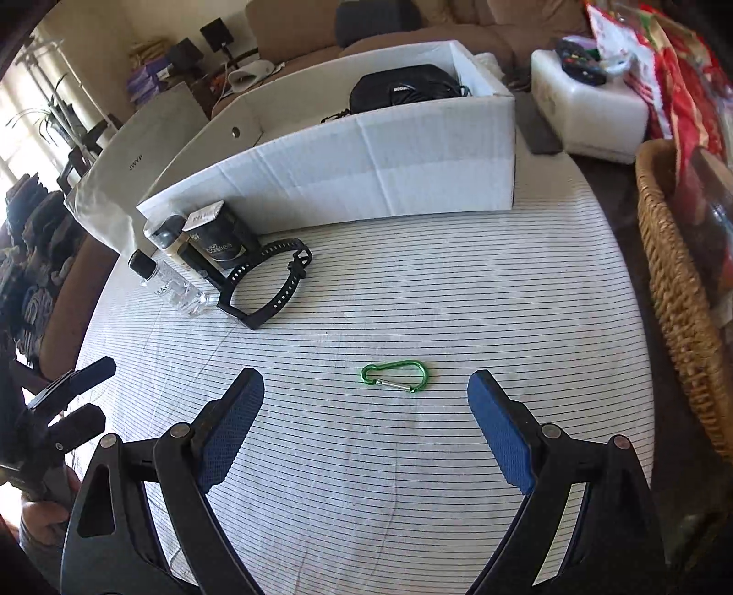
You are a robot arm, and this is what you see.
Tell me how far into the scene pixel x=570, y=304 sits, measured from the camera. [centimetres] I'd say 16.6 cm.
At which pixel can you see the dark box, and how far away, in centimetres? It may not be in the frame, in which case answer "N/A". x=219, y=241, 25.0 cm
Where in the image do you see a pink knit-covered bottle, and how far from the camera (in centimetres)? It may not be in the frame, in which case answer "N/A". N/A
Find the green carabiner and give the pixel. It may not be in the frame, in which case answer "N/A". x=394, y=377
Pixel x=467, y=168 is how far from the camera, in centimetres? 18.3 cm.
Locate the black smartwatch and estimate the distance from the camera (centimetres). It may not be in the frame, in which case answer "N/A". x=265, y=286, 26.1 cm
